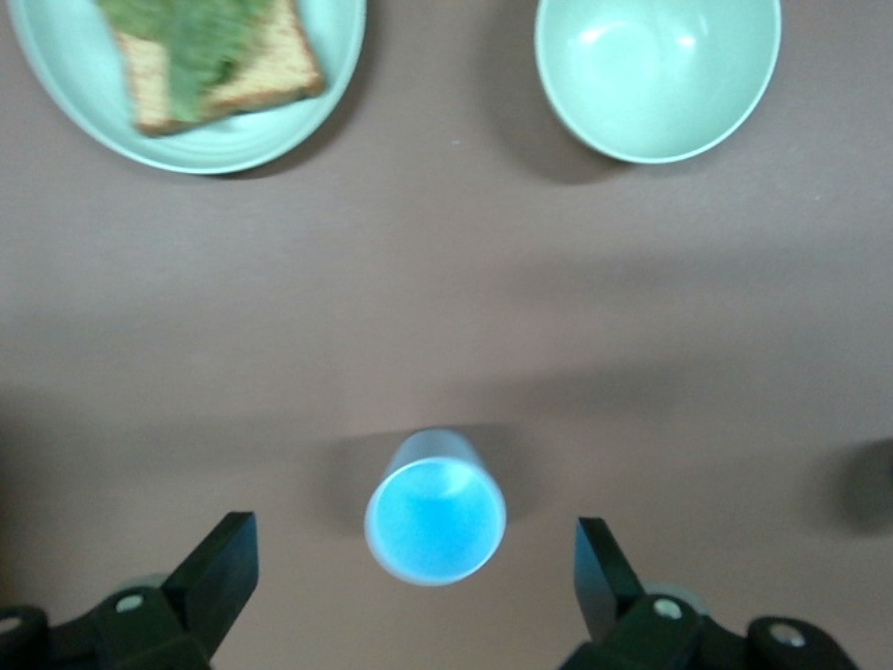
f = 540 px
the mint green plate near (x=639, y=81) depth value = 13.4 in.
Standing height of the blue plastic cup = 3.2 in.
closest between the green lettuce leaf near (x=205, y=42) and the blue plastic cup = The green lettuce leaf.
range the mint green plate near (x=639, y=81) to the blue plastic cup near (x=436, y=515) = 12.4 in.
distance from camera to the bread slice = 12.6 in.
